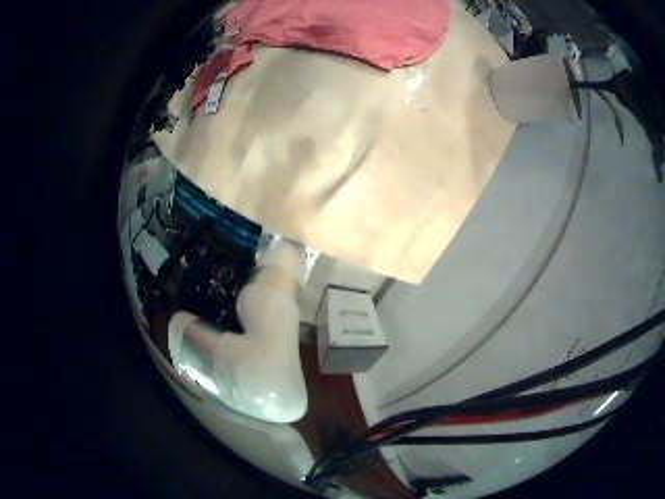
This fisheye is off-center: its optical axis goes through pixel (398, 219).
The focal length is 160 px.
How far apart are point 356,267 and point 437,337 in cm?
74.3

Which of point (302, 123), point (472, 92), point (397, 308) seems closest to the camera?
point (302, 123)

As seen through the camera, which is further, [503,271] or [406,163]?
[503,271]

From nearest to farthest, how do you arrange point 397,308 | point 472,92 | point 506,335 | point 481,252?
point 472,92
point 506,335
point 481,252
point 397,308

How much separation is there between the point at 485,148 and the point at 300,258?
19.44 inches

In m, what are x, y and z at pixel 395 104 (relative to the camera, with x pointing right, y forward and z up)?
(-0.006, 0.246, 0.210)

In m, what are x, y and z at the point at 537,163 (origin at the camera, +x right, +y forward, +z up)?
(0.767, 0.652, 0.314)

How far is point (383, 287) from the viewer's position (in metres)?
1.24

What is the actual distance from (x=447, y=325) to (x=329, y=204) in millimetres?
833

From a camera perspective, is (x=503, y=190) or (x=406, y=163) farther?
(x=503, y=190)

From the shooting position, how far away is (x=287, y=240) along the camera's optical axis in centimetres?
27.7

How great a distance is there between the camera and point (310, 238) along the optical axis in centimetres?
27.8

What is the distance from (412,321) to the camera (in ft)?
2.91

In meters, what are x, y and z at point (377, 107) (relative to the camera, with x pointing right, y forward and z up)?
(-0.039, 0.237, 0.199)

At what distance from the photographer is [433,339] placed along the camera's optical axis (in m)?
0.73

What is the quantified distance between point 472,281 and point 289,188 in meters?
0.84

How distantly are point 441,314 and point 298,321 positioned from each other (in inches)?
31.82

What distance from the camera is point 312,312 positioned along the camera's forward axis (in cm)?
117.2

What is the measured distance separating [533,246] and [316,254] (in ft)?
2.71

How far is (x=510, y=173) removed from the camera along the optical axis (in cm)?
77.7

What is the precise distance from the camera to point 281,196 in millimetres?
232

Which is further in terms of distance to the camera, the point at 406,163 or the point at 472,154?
the point at 472,154

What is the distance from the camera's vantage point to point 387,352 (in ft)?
2.94
